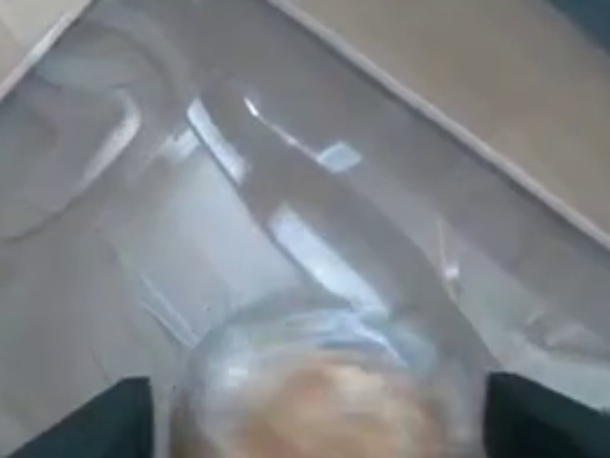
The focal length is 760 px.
<question>The surface at [8, 17] is further than the surface at [564, 419] by how much?
Options: 7 inches | 4 inches</question>
<answer>4 inches</answer>
<question>How far into the scene is the surface at [269, 314], counting from the camera?
Options: 7 inches | 13 inches | 9 inches</question>
<answer>7 inches</answer>
<question>Guess how far the surface at [171, 33] is from the lens.
Options: 11 inches | 7 inches | 17 inches</question>
<answer>7 inches</answer>
<question>Depth estimate for the surface at [475, 241], please.
Options: 7 inches | 11 inches | 4 inches</question>
<answer>7 inches</answer>
<question>the depth at the surface at [134, 33]?
Options: 3 inches | 7 inches | 11 inches | 5 inches</question>
<answer>7 inches</answer>
<question>Guess how far the surface at [347, 153] is from the lens.
Options: 4 inches | 7 inches</question>
<answer>7 inches</answer>
